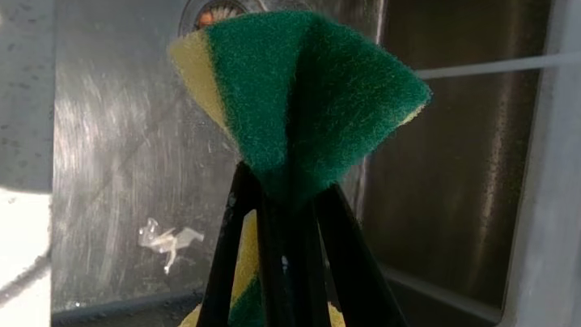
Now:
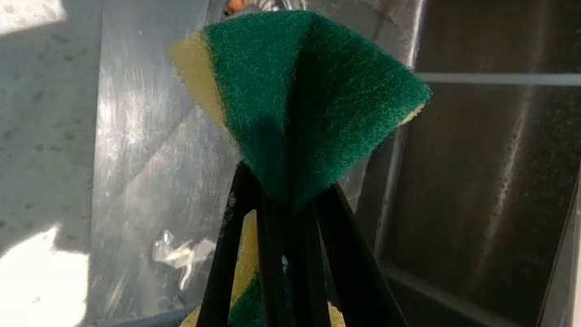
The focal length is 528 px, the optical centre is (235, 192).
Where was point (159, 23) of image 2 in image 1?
[136, 36]
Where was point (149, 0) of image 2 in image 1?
[127, 16]
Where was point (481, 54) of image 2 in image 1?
[434, 57]
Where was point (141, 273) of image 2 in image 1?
[128, 256]
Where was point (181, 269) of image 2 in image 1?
[166, 254]
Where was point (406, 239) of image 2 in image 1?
[381, 233]
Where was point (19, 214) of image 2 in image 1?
out of view
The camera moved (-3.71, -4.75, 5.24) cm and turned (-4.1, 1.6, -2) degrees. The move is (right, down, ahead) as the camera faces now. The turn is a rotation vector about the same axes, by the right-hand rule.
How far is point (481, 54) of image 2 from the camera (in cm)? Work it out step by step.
Same point in image 1: (434, 57)
Lens distortion: small
Without the rotation = (434, 57) rotated by (4.1, -1.6, 2) degrees = (427, 24)
Parallax in x = 427 - 481 = -54 px
Pixels from centre = 427 - 235 = 192 px
Depth = (focal length × move right - pixels from centre × move ahead) / parallax = (528 × (-3.71) - 192 × 5.24) / (-54) = (-1958.88 - 1006.08) / (-54) = -2964.96 / (-54) = 54.9 cm
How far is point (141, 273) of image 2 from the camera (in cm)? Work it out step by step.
Same point in image 1: (128, 256)
Lens distortion: small
Without the rotation = (128, 256) rotated by (4.1, -1.6, 2) degrees = (112, 214)
Parallax in y = 214 - 273 = -59 px
Pixels from centre = 214 - 192 = 22 px
Depth = (focal length × move down - pixels from centre × move ahead) / parallax = (528 × (-4.75) - 22 × 5.24) / (-59) = (-2508 - 115.28) / (-59) = -2623.28 / (-59) = 44.5 cm
